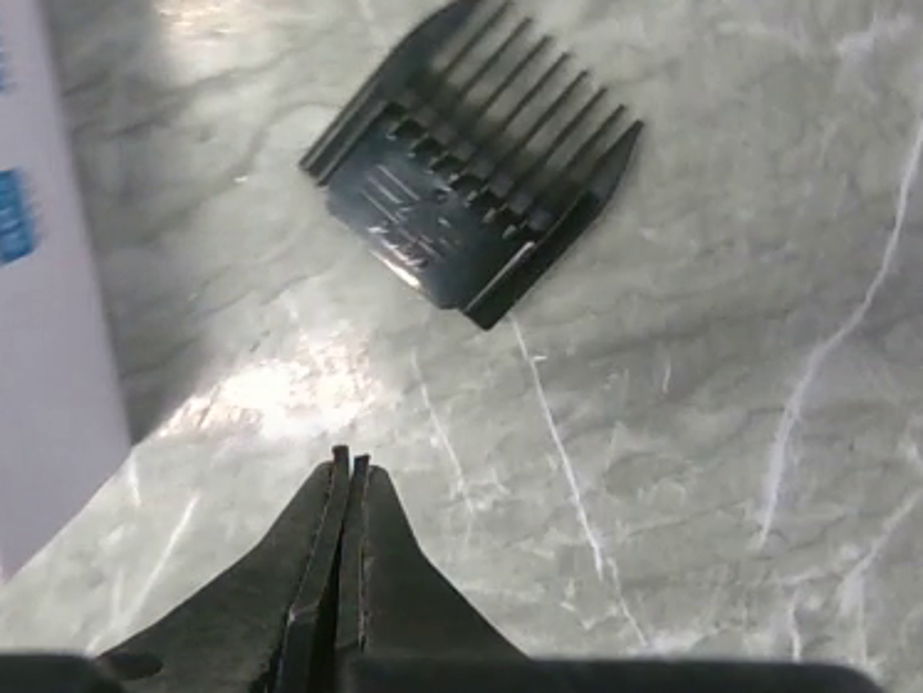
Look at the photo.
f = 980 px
Prompt: Not the length, the width: how wide is the small black plastic comb guard at x=476, y=157? (in centimetres)
Response: Just about 5 cm.

Prompt: Please tell me the depth of the small black plastic comb guard at x=476, y=157 as seen from the camera. (in centimetres)
Response: The camera is 19 cm from the small black plastic comb guard at x=476, y=157.

